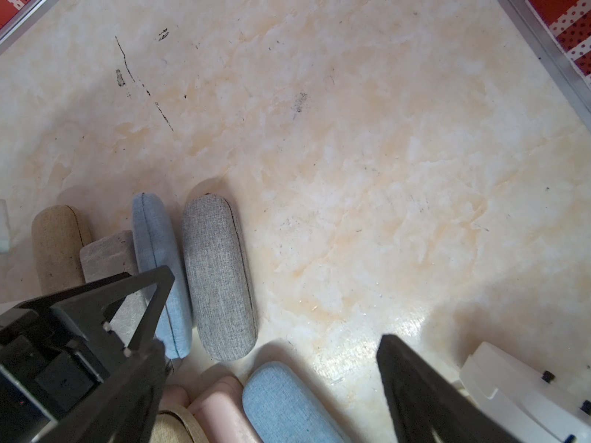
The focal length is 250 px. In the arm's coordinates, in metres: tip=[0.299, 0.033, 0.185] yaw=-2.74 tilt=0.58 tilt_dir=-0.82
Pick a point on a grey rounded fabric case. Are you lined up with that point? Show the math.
Grey rounded fabric case: pixel (214, 253)
Spot straight below the gripper: (307, 283)
Offset right in the picture ~ -0.091 m
Offset up in the picture ~ 0.030 m
Picture right, in the arm's axes = (cos(yaw), sin(yaw)) = (cos(-2.74), sin(-2.74)) = (-0.920, -0.391)
Picture up, in the arm's axes = (-sin(yaw), cos(yaw)) = (0.391, -0.920)
Move = offset right * picture right + offset up * picture up = -0.091 * (-0.920, -0.391) + 0.030 * (0.391, -0.920) = (0.095, 0.008) m
Target = tip + move = (0.299, 0.033) + (0.095, 0.008) = (0.394, 0.041) m
Length of the move = sqrt(0.095**2 + 0.008**2) = 0.095 m
Lined up (within 0.02 m)? 0.095 >= 0.02, so no
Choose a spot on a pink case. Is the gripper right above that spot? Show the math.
Pink case: pixel (217, 408)
Spot straight below the gripper: (307, 283)
Offset right in the picture ~ -0.089 m
Offset up in the picture ~ -0.118 m
Picture right, in the arm's axes = (cos(yaw), sin(yaw)) = (cos(-2.74), sin(-2.74)) = (-0.920, -0.391)
Picture up, in the arm's axes = (-sin(yaw), cos(yaw)) = (0.391, -0.920)
Move = offset right * picture right + offset up * picture up = -0.089 * (-0.920, -0.391) + (-0.118) * (0.391, -0.920) = (0.036, 0.143) m
Target = tip + move = (0.299, 0.033) + (0.036, 0.143) = (0.335, 0.176) m
Length of the move = sqrt(0.036**2 + 0.143**2) = 0.147 m
Lined up (within 0.02 m)? 0.147 >= 0.02, so no
